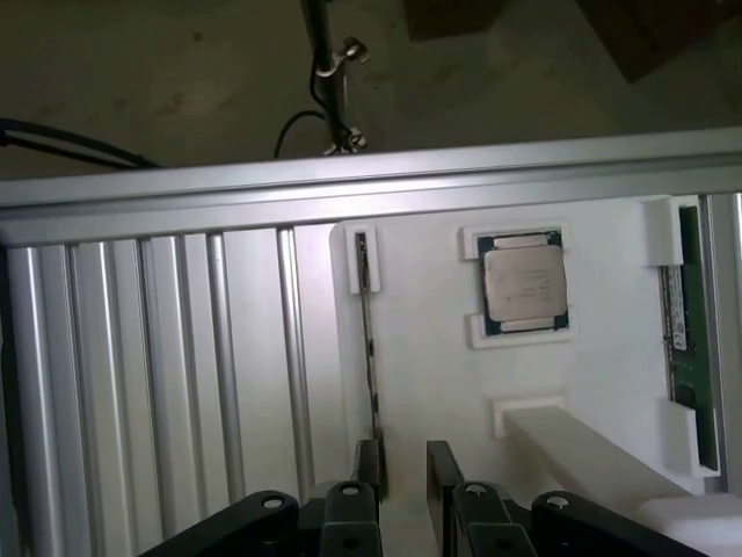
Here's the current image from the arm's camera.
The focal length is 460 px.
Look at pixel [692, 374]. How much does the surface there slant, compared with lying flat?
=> 85°
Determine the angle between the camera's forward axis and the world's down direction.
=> 2°
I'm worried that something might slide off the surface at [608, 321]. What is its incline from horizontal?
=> 1°
